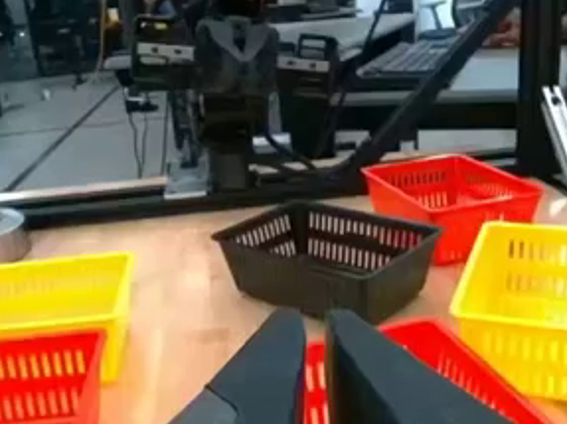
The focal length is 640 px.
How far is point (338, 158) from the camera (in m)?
0.95
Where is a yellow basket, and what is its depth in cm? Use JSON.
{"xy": [550, 342], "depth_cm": 34.7}
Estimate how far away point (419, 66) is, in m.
1.01
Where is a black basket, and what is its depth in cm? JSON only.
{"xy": [305, 237], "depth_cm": 58.6}
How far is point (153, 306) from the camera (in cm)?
53.1
